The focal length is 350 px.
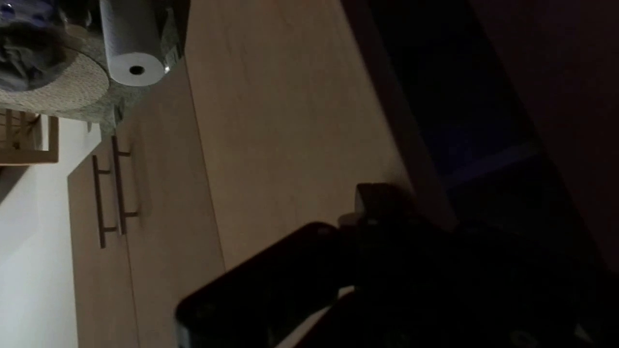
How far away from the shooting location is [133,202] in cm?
67.8

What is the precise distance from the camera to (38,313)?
70.79 inches

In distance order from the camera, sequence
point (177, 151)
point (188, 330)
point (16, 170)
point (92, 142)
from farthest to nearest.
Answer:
point (16, 170)
point (92, 142)
point (177, 151)
point (188, 330)

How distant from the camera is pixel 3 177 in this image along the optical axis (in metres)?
2.400

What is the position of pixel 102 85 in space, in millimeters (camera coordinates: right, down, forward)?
(-764, -325, 1295)

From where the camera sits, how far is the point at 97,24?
1.078m

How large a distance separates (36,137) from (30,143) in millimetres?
40

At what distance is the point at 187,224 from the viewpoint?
547 millimetres

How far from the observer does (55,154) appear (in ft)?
5.106

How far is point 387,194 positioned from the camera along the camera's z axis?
154 millimetres

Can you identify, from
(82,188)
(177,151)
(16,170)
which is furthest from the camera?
(16,170)

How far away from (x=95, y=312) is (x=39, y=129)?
4.423 ft

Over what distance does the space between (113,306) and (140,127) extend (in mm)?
359

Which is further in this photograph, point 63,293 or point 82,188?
point 63,293

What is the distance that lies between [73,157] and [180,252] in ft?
5.085

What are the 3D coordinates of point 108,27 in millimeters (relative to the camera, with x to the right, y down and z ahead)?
(-601, -435, 1049)

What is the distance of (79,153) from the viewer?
1.719 m

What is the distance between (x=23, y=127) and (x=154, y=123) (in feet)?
4.647

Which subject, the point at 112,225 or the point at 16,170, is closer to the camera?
the point at 112,225

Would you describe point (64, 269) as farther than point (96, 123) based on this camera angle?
Yes

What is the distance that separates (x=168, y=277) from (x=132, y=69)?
761mm

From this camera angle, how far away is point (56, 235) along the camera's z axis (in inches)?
70.82

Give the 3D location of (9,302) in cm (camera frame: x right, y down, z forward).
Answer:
(-175.1, 74.4, 205.8)
